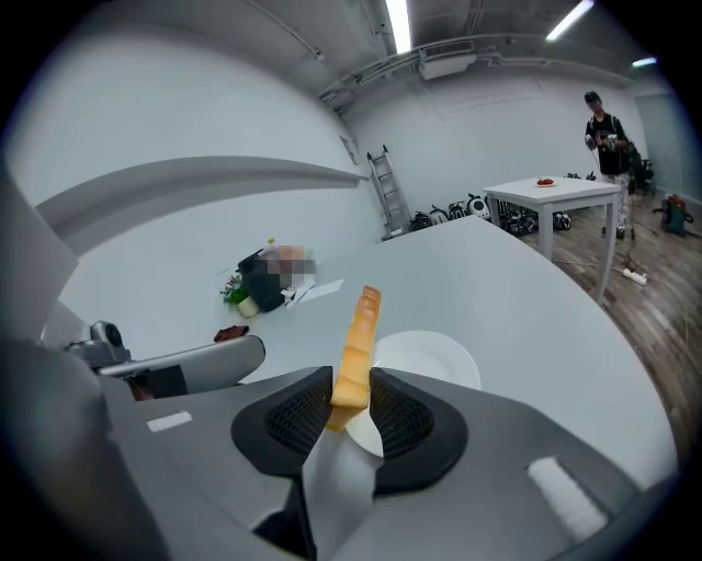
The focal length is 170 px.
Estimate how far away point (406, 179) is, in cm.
263.9
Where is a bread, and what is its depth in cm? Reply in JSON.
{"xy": [357, 334], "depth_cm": 12.2}
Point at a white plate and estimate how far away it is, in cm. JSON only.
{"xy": [428, 361], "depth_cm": 16.5}
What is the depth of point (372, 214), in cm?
269.4
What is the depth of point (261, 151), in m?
0.719
